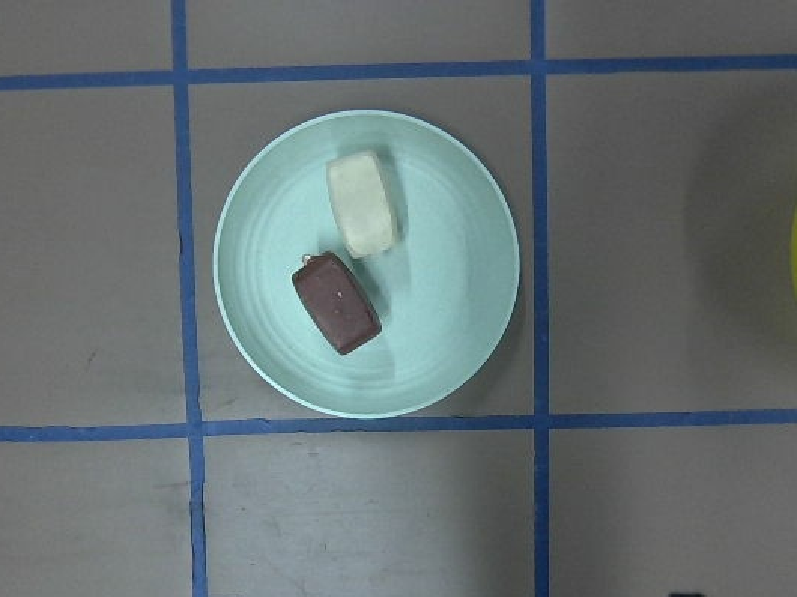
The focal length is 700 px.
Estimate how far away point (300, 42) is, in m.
0.466
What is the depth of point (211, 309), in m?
0.480
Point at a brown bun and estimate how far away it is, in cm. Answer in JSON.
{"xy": [336, 301], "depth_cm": 43.3}
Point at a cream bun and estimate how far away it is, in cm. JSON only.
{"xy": [363, 205], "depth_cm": 42.8}
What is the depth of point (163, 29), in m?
0.467
